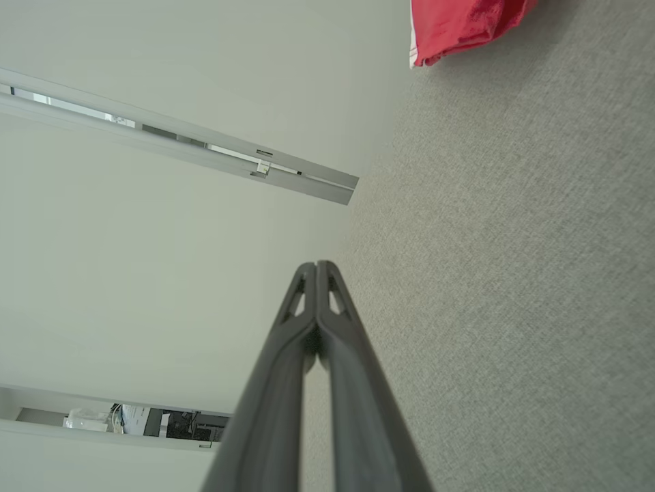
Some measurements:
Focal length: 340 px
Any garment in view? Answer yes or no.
Yes
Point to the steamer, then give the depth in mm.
I'd need a view that shows the steamer, and this one doesn't.
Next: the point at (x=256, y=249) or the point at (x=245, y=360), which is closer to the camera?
The point at (x=256, y=249), by the look of it.
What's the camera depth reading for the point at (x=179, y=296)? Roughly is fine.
Roughly 942 mm from the viewpoint.
